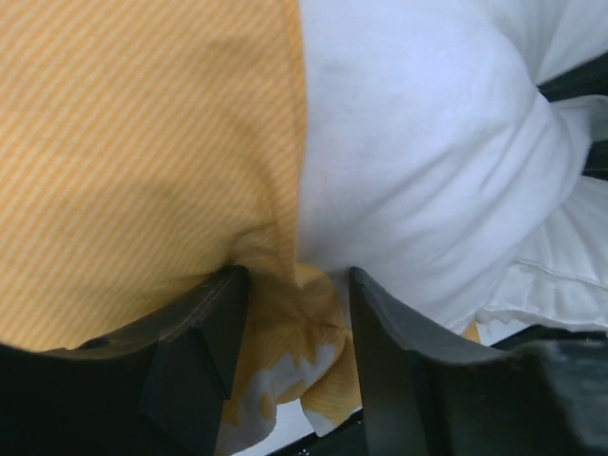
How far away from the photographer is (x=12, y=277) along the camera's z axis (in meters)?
0.102

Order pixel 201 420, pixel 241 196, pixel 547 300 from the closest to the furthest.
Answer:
pixel 201 420
pixel 241 196
pixel 547 300

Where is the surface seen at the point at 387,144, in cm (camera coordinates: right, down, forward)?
(2.6, -2.8, 12.2)

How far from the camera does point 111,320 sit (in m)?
0.117

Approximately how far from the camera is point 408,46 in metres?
0.117

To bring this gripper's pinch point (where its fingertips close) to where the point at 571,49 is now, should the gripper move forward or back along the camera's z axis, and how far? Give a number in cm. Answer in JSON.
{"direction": "forward", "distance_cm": 3.3}

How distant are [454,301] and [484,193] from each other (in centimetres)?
5.1

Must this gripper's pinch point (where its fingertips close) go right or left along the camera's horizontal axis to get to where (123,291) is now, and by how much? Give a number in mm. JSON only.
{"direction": "left", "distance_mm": 52}

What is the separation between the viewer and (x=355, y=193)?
125 millimetres

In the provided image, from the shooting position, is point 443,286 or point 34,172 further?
point 443,286

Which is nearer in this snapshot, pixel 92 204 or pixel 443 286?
pixel 92 204

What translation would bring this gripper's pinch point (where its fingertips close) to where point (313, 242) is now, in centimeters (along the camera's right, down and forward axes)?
(0.7, -1.2, -1.7)

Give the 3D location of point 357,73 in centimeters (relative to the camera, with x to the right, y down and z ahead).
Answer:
(1.5, -4.9, 11.4)

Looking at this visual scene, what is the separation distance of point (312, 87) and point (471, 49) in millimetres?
59

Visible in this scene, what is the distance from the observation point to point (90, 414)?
0.047m

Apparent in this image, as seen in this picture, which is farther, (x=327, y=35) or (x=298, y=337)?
(x=298, y=337)

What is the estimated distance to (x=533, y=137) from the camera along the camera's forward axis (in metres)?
0.144

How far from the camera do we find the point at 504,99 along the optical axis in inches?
5.17

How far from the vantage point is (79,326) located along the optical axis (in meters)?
0.112

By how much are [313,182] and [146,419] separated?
0.269 feet

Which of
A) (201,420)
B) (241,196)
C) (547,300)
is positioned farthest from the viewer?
(547,300)

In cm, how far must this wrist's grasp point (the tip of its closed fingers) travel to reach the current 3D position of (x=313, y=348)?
3.3

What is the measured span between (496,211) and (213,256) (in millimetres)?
110

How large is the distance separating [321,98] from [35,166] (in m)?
0.082

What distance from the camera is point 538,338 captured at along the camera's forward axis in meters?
0.408

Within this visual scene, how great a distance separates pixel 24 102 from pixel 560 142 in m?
0.188

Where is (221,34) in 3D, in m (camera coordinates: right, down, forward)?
(-0.024, -0.054, 0.101)
